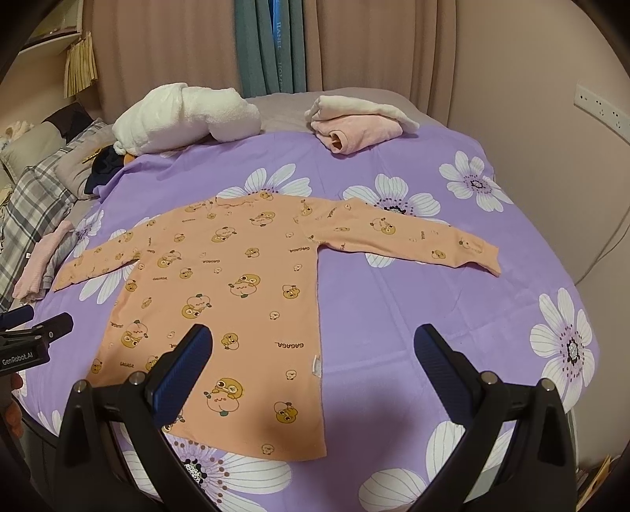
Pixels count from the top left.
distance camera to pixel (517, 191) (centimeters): 78.1
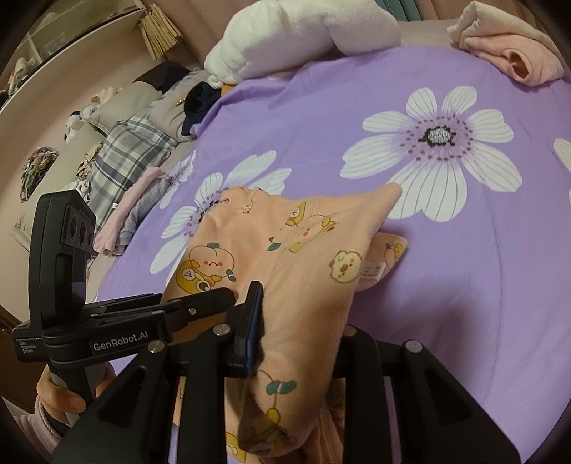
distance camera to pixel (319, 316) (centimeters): 7.8
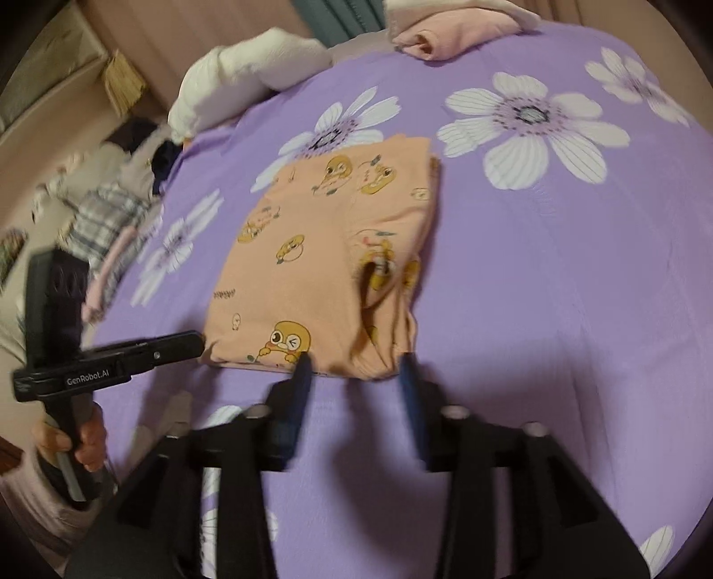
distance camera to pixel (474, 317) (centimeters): 13.3
